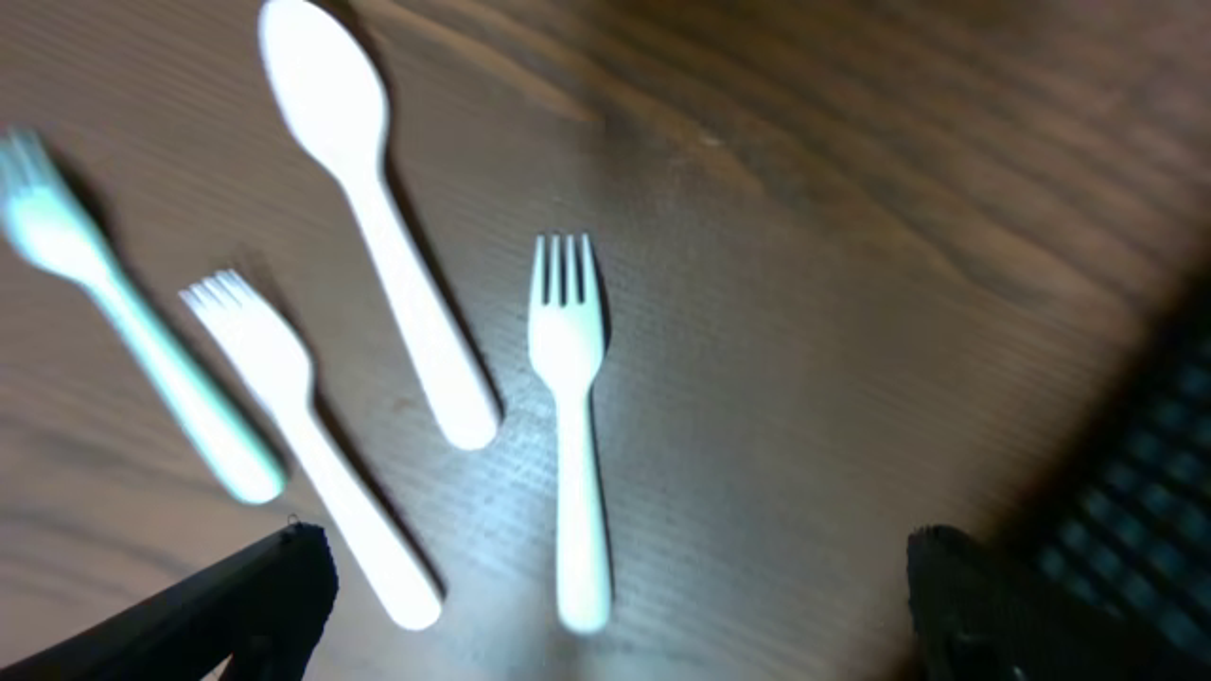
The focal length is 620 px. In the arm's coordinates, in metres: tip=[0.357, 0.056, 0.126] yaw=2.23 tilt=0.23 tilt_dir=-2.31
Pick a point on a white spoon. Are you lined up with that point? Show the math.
White spoon: at (326, 84)
Going straight down, the gripper lands at: (623, 351)
Gap right in the picture ≈ -0.098 m
Gap up in the picture ≈ 0.091 m
Picture right, in the arm's axes = (cos(yaw), sin(yaw)) = (cos(2.23), sin(2.23)) = (-0.612, 0.790)
Picture up, in the arm's axes = (-sin(yaw), cos(yaw)) = (-0.790, -0.612)
Move = gap right · picture right + gap up · picture up = -0.098 · (-0.612, 0.790) + 0.091 · (-0.790, -0.612) = (-0.012, -0.133) m
Target = tip + move = (0.357, 0.056) + (-0.012, -0.133) = (0.345, -0.077) m
Distance to move = √((-0.012)² + (-0.133)²) = 0.134 m
Lined up (within 0.02 m)? 0.134 ≥ 0.02, so no
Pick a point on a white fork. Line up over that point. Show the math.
White fork: at (258, 341)
Going straight down, the gripper lands at: (623, 351)
Gap right in the picture ≈ -0.138 m
Gap up in the picture ≈ 0.002 m
Picture right, in the arm's axes = (cos(yaw), sin(yaw)) = (cos(2.23), sin(2.23)) = (-0.612, 0.790)
Picture up, in the arm's axes = (-sin(yaw), cos(yaw)) = (-0.790, -0.612)
Move = gap right · picture right + gap up · picture up = -0.138 · (-0.612, 0.790) + 0.002 · (-0.790, -0.612) = (0.083, -0.110) m
Target = tip + move = (0.357, 0.056) + (0.083, -0.110) = (0.440, -0.054) m
Distance to move = √(0.083² + (-0.110)²) = 0.138 m
Lined up before the move (within 0.02 m)? 0.138 ≥ 0.02, so no
